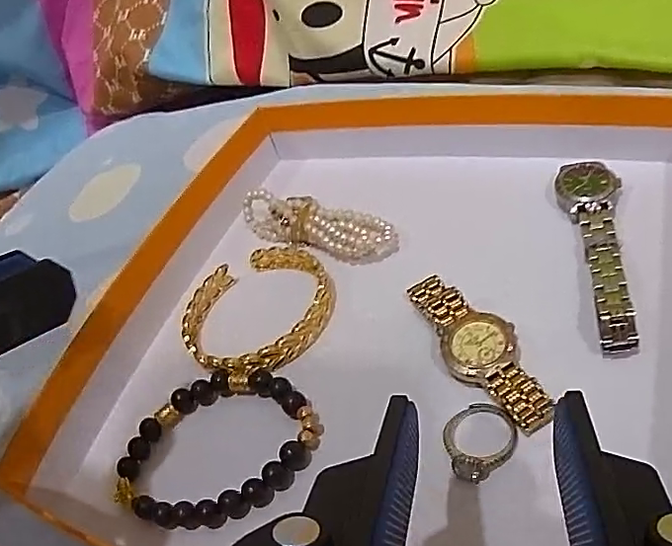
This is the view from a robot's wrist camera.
**Please compute the straight-line distance between the gold watch located at [481, 343] and the surface at [364, 465]. Use millimeters. Roughly is fine. Tell me briefly.**
92 mm

**Please report the distance between the lens and the silver watch located at [603, 263]. Use millimeters. Roughly is fine. Tell me briefly.**
Roughly 185 mm from the viewpoint.

**depth of the orange-rimmed white tray located at [481, 116]
Use millimeters. Roughly is fine. Answer in a sentence.**
I'd say 244 mm.

